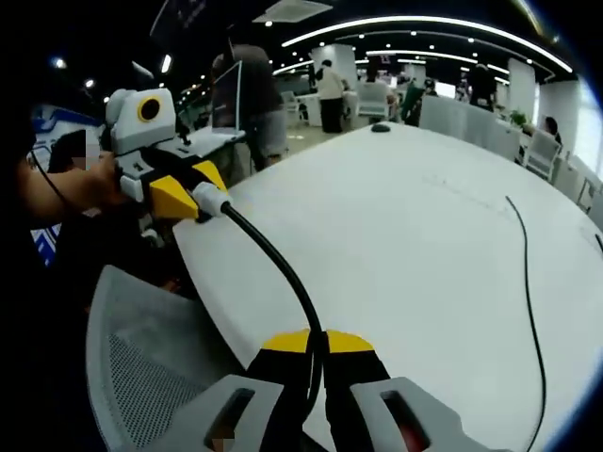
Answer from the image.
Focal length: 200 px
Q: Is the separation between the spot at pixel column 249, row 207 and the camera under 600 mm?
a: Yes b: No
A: a
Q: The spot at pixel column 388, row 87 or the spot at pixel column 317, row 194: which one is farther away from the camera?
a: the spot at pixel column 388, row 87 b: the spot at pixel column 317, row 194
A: a
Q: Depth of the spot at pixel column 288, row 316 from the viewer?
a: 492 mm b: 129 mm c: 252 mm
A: c
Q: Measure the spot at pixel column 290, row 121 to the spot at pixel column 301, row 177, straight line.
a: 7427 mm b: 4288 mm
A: b
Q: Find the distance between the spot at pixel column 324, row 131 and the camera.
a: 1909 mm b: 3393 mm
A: b
